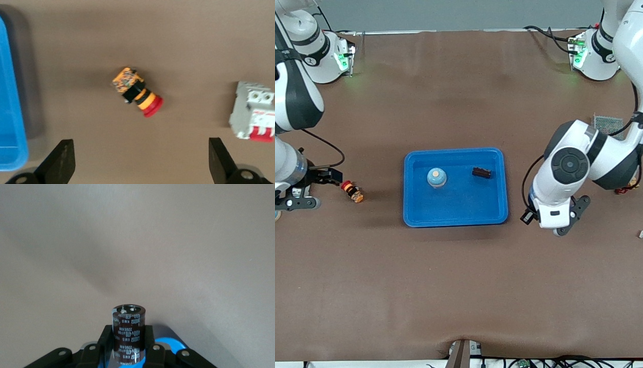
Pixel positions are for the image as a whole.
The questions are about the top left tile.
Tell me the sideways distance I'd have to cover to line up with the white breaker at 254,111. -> 14.2cm to the right.
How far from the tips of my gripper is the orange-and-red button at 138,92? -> 16.6cm.
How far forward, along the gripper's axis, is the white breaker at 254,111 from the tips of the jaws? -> 13.4cm.
